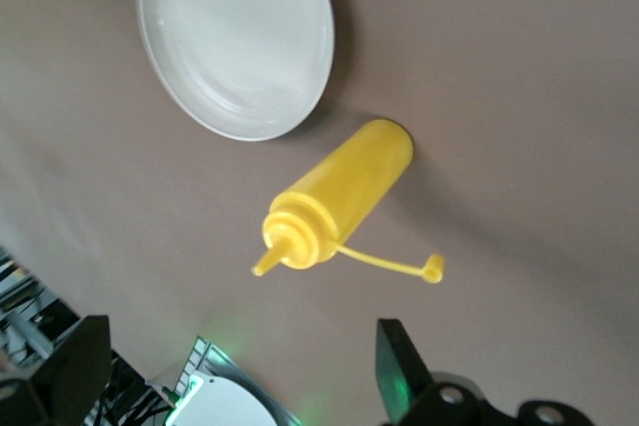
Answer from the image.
To bring the fingertips to the yellow squeeze bottle, the gripper must move 1.1 in to the right, 0.7 in up and 3.1 in forward.
To bring the fingertips to the cream plate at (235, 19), the gripper must move 0.9 in to the left, 6.1 in up and 9.7 in forward.
